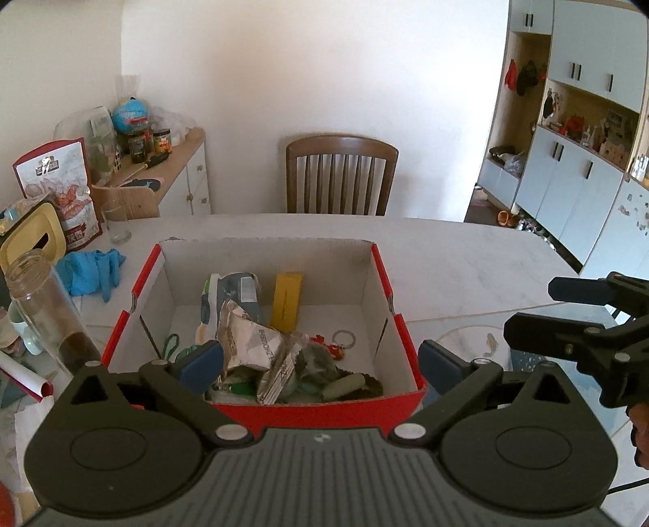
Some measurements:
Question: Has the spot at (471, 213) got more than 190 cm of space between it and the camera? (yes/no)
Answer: yes

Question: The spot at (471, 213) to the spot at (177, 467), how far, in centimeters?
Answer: approximately 290 cm

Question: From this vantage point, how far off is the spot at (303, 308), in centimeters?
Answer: approximately 42 cm

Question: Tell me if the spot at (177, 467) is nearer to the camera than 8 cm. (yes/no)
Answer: yes

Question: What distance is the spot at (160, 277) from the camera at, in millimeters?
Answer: approximately 338 mm

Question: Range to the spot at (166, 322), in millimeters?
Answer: approximately 353 mm

